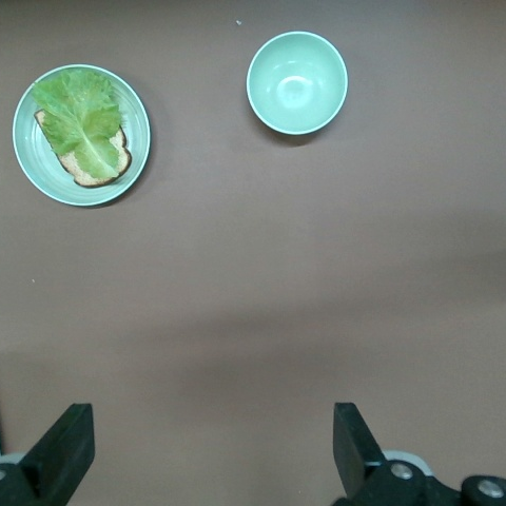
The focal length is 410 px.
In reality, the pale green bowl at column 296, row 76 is 135 millimeters wide.
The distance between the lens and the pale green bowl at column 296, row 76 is 584 millimeters.
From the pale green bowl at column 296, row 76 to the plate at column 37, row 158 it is 397 millimeters.
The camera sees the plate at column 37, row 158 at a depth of 598 millimeters.
